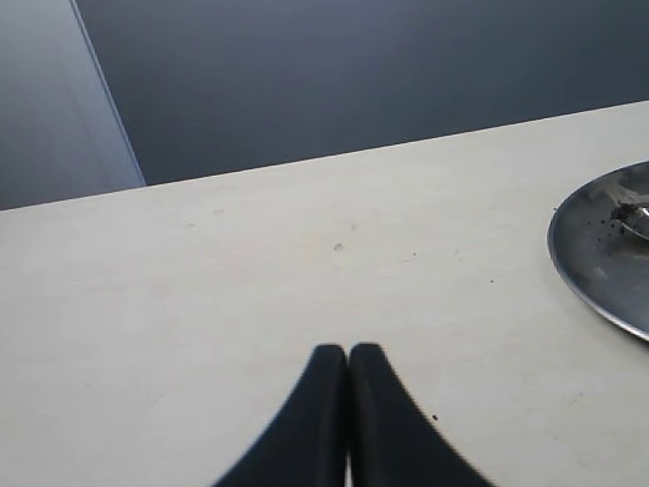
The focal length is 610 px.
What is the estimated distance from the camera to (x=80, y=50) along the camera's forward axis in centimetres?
96.3

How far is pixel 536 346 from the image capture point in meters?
0.393

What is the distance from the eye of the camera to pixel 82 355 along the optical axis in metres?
0.476

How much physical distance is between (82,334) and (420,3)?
2.369 ft

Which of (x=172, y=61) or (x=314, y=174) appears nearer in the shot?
(x=314, y=174)

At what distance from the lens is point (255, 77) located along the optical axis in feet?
3.312

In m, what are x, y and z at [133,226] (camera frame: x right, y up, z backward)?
(-0.201, 0.019, -0.654)

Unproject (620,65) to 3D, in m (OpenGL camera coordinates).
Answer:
(0.494, 0.297, -1.012)

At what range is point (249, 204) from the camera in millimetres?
647

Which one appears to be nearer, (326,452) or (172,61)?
(326,452)

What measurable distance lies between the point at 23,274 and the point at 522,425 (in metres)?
0.484

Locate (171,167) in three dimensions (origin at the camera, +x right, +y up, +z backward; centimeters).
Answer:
(-27.0, 13.5, -108.9)

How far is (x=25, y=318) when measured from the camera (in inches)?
21.11

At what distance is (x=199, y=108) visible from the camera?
1033mm

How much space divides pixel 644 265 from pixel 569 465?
0.607 ft

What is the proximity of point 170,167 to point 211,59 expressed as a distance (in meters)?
0.211

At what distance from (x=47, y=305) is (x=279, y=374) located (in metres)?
0.253

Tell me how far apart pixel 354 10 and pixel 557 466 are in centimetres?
80.1

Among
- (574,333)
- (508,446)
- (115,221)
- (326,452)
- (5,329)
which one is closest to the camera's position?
(326,452)

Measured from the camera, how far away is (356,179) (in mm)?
652

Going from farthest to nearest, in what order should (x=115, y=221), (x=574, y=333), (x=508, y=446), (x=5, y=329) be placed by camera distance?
(x=115, y=221) → (x=5, y=329) → (x=574, y=333) → (x=508, y=446)

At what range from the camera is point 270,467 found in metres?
0.078

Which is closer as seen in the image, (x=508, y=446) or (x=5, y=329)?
(x=508, y=446)
